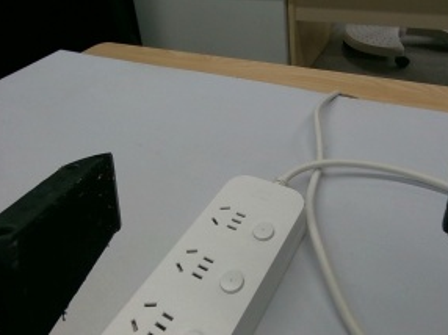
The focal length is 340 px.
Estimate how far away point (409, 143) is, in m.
0.340
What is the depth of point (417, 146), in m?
0.335
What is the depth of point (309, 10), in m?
1.471
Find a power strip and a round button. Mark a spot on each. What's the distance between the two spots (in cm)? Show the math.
Power strip: at (204, 295), depth ~ 20.4 cm
Round button: at (232, 280), depth ~ 20.8 cm
Gap in the image plane ~ 1.8 cm
Depth gap = 20.8 - 20.4 = 0.4 cm
Distance = sqrt(gap in the image plane**2 + depth gap**2) = sqrt(1.8**2 + 0.4**2) = 1.8 cm
